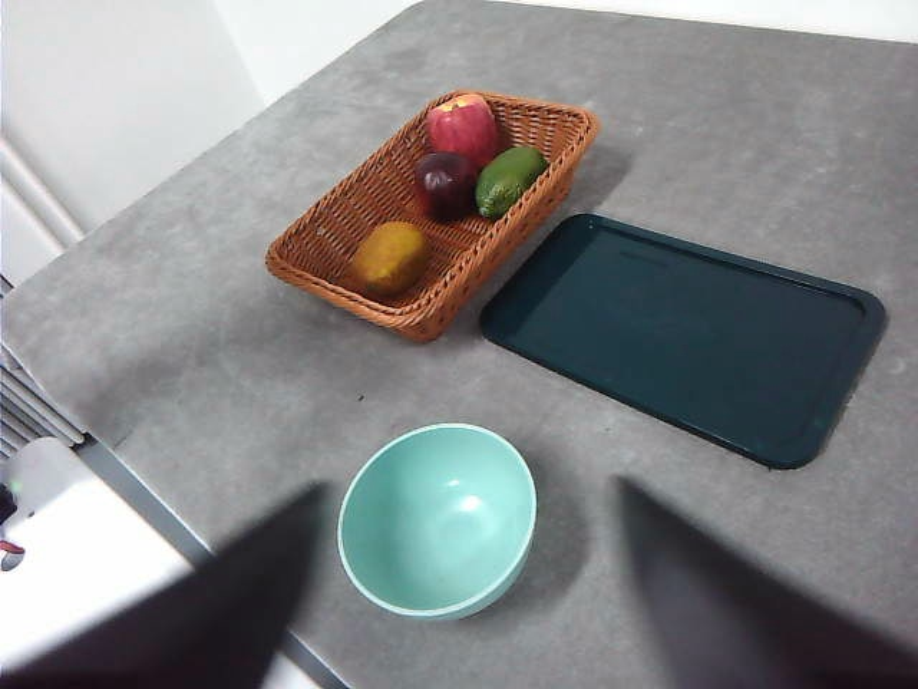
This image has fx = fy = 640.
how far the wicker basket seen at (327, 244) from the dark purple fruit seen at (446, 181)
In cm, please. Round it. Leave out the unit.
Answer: 13
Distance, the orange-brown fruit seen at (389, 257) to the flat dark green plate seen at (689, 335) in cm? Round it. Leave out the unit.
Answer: 24
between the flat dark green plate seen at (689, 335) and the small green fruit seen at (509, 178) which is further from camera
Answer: small green fruit
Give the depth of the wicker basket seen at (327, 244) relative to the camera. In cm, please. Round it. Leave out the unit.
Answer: 60
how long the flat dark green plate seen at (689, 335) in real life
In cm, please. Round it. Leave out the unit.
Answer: 27
